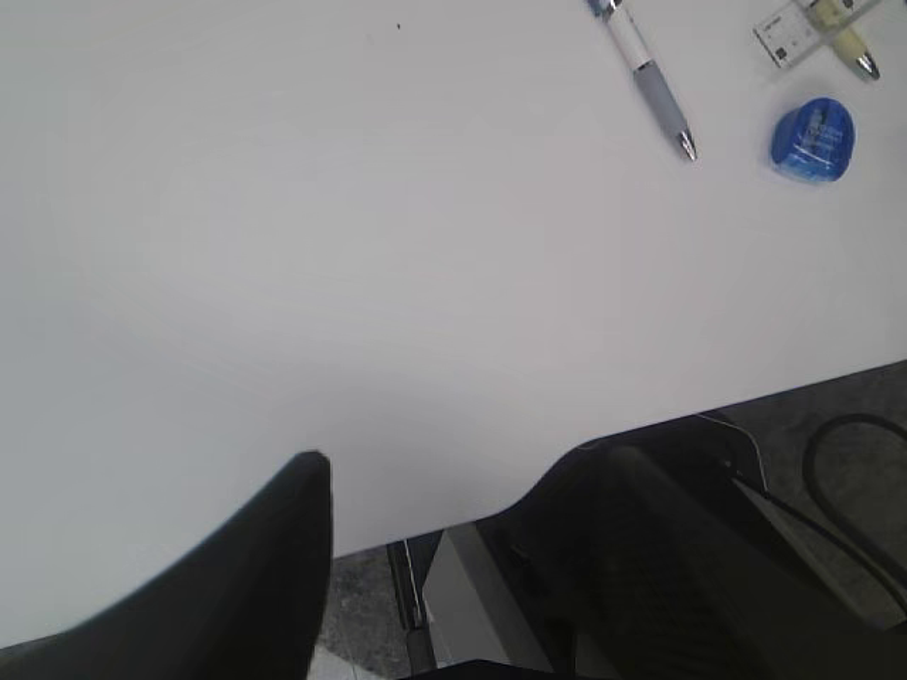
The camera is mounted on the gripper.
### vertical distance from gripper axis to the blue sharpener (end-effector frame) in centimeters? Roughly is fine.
Should be 3 cm up.

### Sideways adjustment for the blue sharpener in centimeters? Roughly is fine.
Approximately 18 cm to the right.

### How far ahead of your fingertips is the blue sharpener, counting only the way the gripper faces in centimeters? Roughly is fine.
27 cm more.

